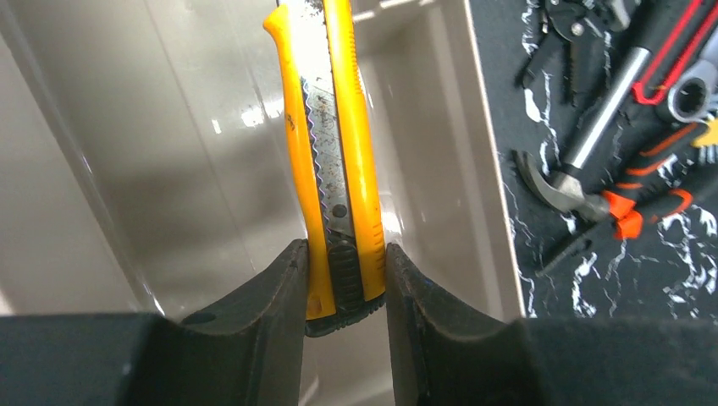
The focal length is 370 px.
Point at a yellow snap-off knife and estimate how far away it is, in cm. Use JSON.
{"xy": [310, 25], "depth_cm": 12.1}
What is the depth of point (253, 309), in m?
0.081
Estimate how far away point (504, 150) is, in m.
0.261
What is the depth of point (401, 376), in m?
0.099
